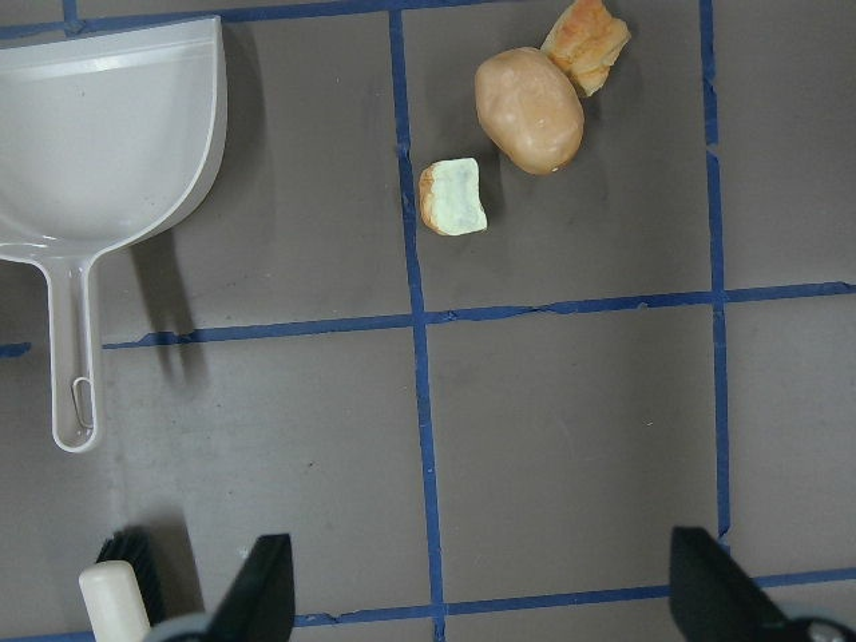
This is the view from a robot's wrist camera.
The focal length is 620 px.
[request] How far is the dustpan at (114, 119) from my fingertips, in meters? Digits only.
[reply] 0.446
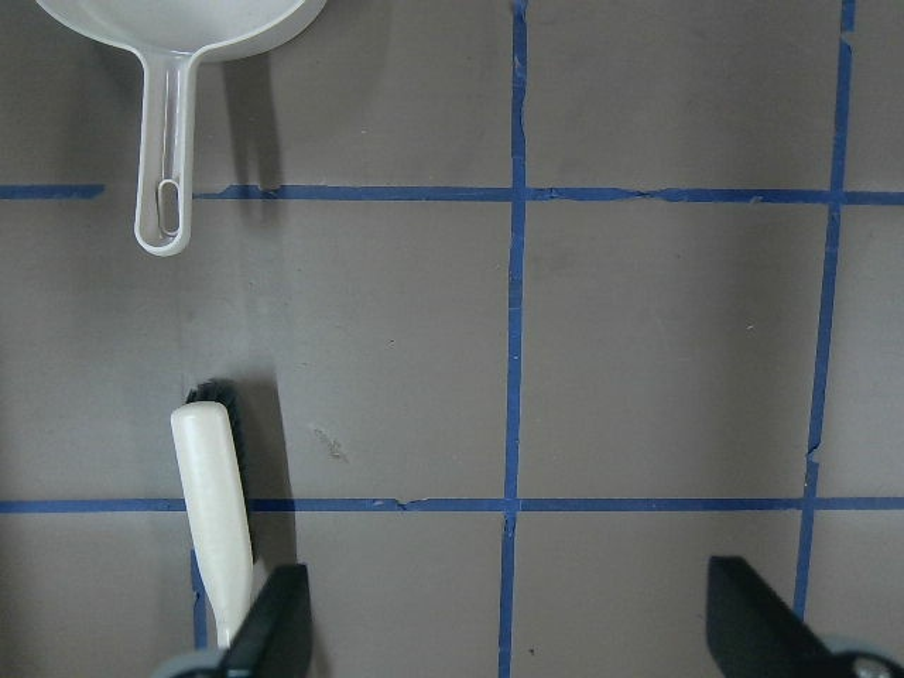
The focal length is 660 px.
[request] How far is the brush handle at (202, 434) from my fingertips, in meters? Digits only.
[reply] 0.344
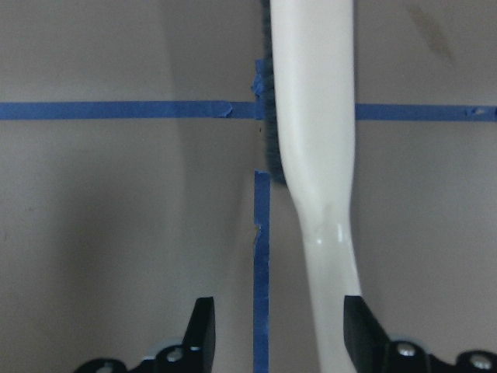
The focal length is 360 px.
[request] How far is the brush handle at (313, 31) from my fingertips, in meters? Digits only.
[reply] 0.134
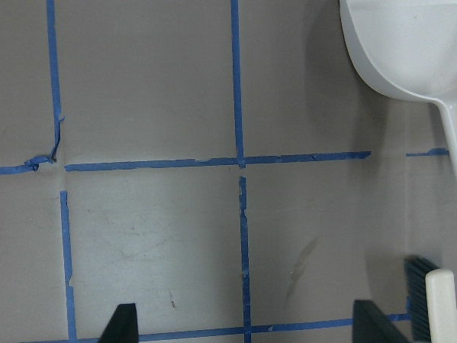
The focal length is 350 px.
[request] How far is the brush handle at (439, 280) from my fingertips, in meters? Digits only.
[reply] 0.414
